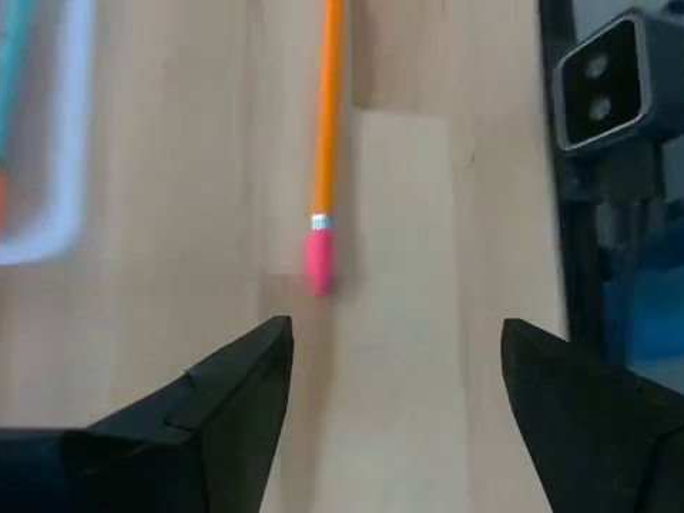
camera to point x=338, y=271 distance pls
That's 18.9 cm.

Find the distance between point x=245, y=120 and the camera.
Roughly 18.7 cm from the viewpoint.

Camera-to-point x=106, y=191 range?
Point x=106, y=191 sits about 17.2 cm away.

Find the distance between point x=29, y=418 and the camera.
It's about 16.1 cm away.

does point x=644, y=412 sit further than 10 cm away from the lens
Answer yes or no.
No

